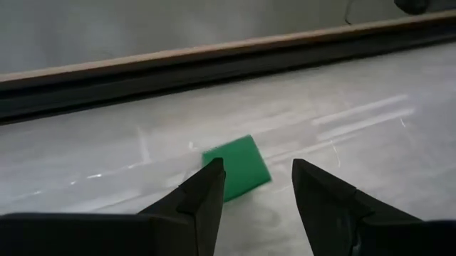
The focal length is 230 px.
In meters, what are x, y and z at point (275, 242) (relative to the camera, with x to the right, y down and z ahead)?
(0.030, 0.073, 0.150)

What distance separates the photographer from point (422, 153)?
18.6 cm

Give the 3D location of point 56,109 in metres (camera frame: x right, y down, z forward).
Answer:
(-0.116, -0.014, 0.152)

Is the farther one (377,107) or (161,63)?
(377,107)

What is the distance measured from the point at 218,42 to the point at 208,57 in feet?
0.109

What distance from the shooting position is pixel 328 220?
6.9 centimetres

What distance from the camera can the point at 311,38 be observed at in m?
0.184

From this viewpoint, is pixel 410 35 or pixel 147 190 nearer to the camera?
pixel 147 190

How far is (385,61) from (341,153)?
0.104 m

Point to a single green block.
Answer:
(237, 166)

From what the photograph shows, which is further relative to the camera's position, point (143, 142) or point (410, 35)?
point (410, 35)

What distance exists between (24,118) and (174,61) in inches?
4.09

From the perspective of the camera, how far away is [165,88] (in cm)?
16.5

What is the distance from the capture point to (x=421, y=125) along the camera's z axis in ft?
0.637

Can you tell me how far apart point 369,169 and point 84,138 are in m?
0.206

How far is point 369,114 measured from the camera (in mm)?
190

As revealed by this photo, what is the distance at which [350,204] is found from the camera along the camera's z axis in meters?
0.063

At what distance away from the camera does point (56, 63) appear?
0.544 ft
